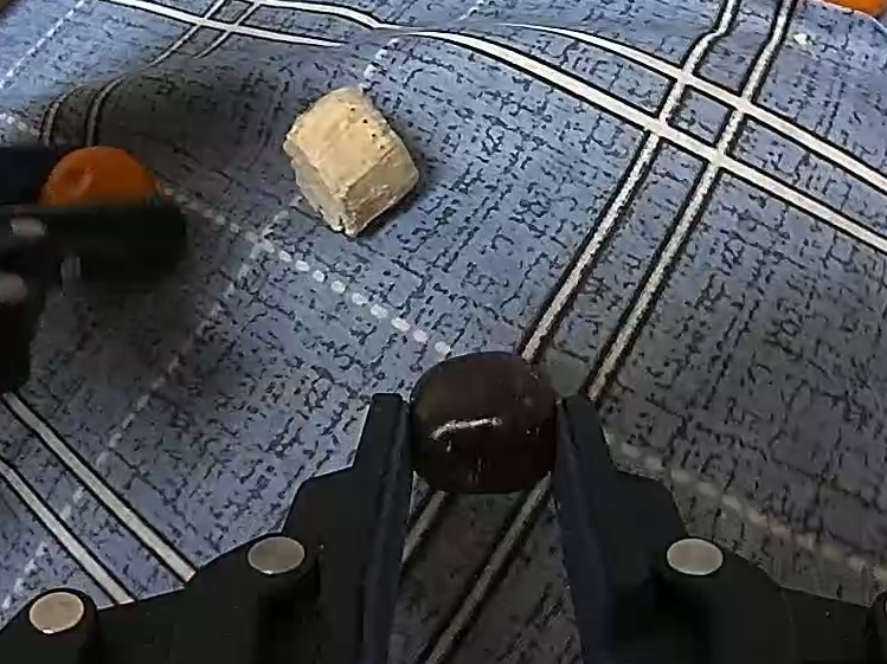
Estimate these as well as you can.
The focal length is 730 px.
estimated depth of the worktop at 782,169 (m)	0.161
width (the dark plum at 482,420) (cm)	2.3
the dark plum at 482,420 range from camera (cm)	11.0
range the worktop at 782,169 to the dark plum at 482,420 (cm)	9.8
